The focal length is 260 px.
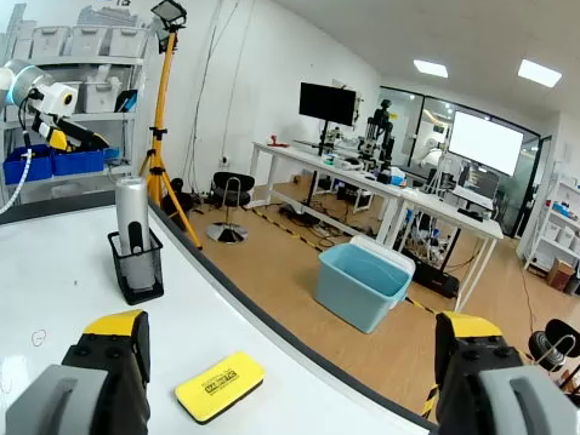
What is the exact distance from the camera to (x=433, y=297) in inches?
71.09

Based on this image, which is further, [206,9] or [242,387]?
[206,9]

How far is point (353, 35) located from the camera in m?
3.199

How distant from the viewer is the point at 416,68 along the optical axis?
151.70 inches

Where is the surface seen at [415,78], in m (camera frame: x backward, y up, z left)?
(-4.490, 3.021, -2.750)

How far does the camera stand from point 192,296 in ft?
1.317

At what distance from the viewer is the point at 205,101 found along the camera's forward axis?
247.0 cm

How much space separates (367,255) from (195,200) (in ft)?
5.993

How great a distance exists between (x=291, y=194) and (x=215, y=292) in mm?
3284

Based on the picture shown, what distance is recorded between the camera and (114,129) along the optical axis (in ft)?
6.059

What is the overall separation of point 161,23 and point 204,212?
1860 millimetres

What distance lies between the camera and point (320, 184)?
4.140 m

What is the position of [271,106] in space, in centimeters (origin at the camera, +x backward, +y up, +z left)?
(-319.8, 149.5, 25.6)

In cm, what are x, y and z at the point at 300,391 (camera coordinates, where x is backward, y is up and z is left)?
(-27.6, -22.8, -1.3)

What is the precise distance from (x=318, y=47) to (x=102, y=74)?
323.2 centimetres

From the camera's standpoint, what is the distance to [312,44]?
323.5cm

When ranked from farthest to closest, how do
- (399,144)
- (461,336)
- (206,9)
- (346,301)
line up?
1. (399,144)
2. (206,9)
3. (346,301)
4. (461,336)

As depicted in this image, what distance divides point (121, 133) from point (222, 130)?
3.953 ft

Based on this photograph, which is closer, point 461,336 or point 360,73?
point 461,336

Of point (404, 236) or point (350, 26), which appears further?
point (350, 26)

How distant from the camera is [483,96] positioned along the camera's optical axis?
12.166 feet

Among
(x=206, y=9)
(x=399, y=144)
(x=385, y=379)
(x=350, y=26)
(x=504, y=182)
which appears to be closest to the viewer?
(x=385, y=379)

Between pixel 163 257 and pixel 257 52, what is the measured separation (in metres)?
3.030
